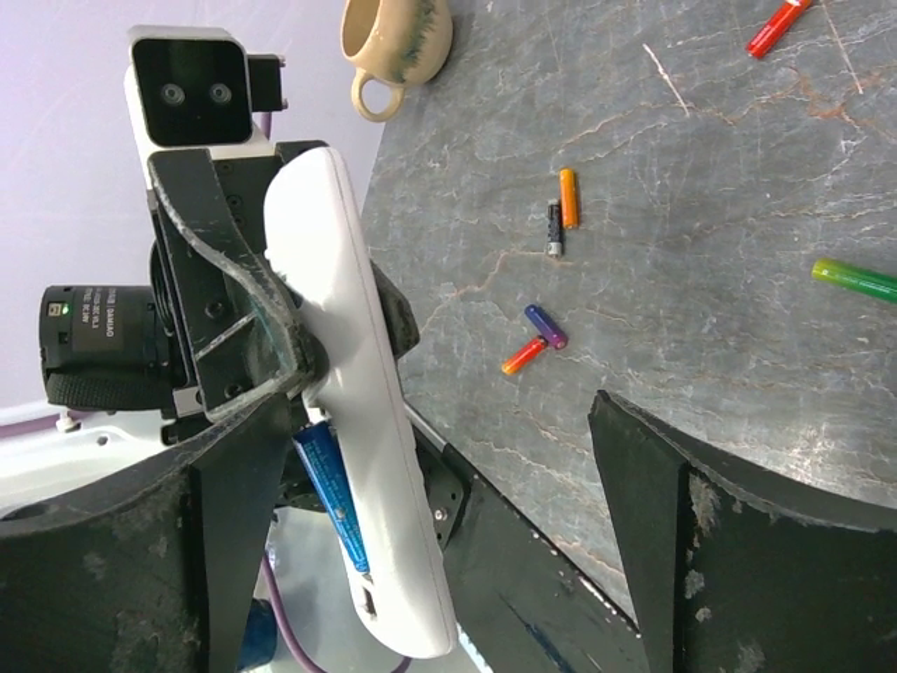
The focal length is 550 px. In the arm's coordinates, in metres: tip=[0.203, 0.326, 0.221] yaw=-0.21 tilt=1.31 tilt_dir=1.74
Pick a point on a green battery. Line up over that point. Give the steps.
Green battery: pixel (879, 286)
Where the gripper would land: (437, 404)
Error right in the image ≈ 0.053 m
Error up in the image ≈ 0.056 m
Image right, in the arm's axes = (cos(yaw), sin(yaw)) = (cos(-0.21), sin(-0.21)) = (0.978, -0.208)
Image up, in the arm's axes = (-sin(yaw), cos(yaw)) = (0.208, 0.978)
Move = error right × image right + error up × image up = 0.053 × (0.978, -0.208) + 0.056 × (0.208, 0.978) = (0.063, 0.044) m
New position = tip + move = (0.203, 0.326) + (0.063, 0.044) = (0.266, 0.370) m
Length of the move = √(0.063² + 0.044²) = 0.077 m
Lined up to begin with (within 0.02 m)? 0.077 ≥ 0.02, so no
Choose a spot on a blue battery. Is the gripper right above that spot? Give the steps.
Blue battery: pixel (316, 445)
Where the gripper would land: (437, 404)
Error right in the image ≈ -0.018 m
Error up in the image ≈ -0.011 m
Image right, in the arm's axes = (cos(yaw), sin(yaw)) = (cos(-0.21), sin(-0.21)) = (0.978, -0.208)
Image up, in the arm's axes = (-sin(yaw), cos(yaw)) = (0.208, 0.978)
Move = error right × image right + error up × image up = -0.018 × (0.978, -0.208) + (-0.011) × (0.208, 0.978) = (-0.020, -0.007) m
New position = tip + move = (0.203, 0.326) + (-0.020, -0.007) = (0.183, 0.319) m
Length of the move = √((-0.020)² + (-0.007)²) = 0.021 m
Lined up (within 0.02 m)? 0.021 ≥ 0.02, so no
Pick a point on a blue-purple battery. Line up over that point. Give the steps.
Blue-purple battery: pixel (540, 318)
Where the gripper would land: (437, 404)
Error right in the image ≈ -0.146 m (as if seen from straight overhead; perspective puts the point's pixel right of the landing spot)
Error up in the image ≈ 0.085 m
Image right, in the arm's axes = (cos(yaw), sin(yaw)) = (cos(-0.21), sin(-0.21)) = (0.978, -0.208)
Image up, in the arm's axes = (-sin(yaw), cos(yaw)) = (0.208, 0.978)
Move = error right × image right + error up × image up = -0.146 × (0.978, -0.208) + 0.085 × (0.208, 0.978) = (-0.125, 0.113) m
New position = tip + move = (0.203, 0.326) + (-0.125, 0.113) = (0.078, 0.439) m
Length of the move = √((-0.125)² + 0.113²) = 0.169 m
Lined up to begin with (within 0.02 m)? 0.169 ≥ 0.02, so no
